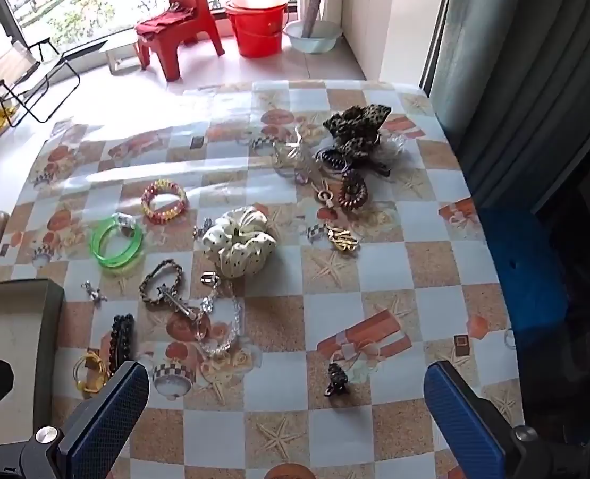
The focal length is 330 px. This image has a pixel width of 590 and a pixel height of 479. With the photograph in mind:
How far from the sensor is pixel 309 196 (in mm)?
434

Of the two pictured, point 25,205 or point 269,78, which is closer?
point 25,205

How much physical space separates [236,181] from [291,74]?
4.422ft

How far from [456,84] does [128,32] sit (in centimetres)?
211.5

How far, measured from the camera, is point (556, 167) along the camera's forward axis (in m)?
0.532

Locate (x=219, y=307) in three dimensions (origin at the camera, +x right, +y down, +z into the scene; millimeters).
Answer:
(-85, 76, 357)

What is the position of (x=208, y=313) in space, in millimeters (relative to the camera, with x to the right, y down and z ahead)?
(-98, 82, 354)

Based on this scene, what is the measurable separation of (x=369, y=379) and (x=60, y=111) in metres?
2.195

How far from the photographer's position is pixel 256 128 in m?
0.499

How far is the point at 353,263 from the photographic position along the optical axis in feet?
1.261

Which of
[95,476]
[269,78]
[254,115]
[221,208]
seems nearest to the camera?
[95,476]

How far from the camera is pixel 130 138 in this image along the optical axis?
0.503 meters

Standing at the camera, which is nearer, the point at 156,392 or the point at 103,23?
the point at 156,392

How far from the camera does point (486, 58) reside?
371 millimetres

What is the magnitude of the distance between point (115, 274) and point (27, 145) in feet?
5.953

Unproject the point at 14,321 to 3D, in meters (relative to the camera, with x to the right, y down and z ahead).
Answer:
(-0.407, 0.107, 0.334)

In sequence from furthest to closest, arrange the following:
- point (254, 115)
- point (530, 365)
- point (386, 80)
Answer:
point (386, 80)
point (530, 365)
point (254, 115)

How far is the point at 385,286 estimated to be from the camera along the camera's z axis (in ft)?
1.211

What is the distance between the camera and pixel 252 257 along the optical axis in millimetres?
349

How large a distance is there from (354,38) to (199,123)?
1.346 m

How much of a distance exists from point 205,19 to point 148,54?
0.459 m

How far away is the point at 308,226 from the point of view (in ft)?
1.345

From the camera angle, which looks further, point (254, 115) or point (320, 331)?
point (254, 115)
